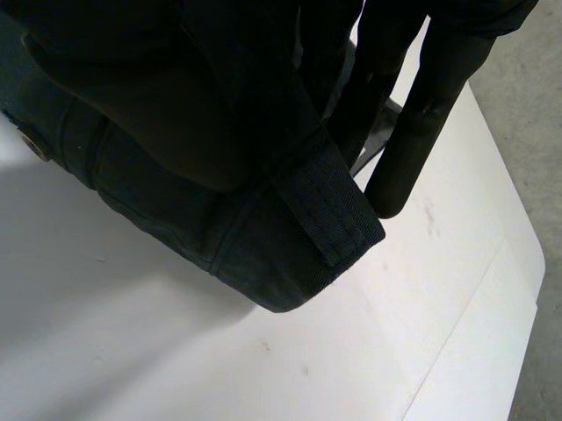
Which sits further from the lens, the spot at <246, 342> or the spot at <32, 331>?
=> the spot at <246, 342>
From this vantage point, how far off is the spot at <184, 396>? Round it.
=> 17cm
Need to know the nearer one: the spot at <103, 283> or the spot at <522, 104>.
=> the spot at <103, 283>
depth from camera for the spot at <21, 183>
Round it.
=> 15cm
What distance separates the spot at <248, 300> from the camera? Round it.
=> 21cm
